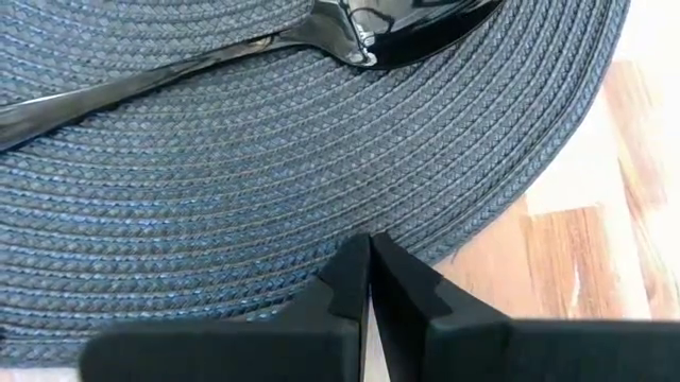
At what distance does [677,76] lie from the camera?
0.120 m

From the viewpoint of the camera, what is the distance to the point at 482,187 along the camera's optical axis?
10.9 cm

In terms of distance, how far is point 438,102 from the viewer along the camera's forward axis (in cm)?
11.1

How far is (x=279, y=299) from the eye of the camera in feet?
0.329

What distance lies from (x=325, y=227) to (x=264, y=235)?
0.72 inches

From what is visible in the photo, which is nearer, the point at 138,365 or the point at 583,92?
the point at 138,365

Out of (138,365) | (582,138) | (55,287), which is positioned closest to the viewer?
(138,365)

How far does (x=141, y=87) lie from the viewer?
101 millimetres

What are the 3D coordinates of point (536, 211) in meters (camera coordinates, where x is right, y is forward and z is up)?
(0.064, 0.111, -0.006)

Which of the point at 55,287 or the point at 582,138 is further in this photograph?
the point at 582,138

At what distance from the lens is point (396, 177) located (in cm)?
10.7

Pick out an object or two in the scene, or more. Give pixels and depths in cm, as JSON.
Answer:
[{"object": "spoon", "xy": [266, 48], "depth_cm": 10.6}]

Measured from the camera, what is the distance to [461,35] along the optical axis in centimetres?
11.4

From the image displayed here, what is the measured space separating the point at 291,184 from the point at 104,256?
0.056m

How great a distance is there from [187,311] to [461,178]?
3.58 inches

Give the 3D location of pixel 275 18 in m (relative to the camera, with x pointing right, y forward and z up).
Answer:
(-0.020, 0.108, 0.055)

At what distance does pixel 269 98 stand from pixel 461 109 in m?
0.062

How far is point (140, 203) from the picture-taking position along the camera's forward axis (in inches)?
3.89
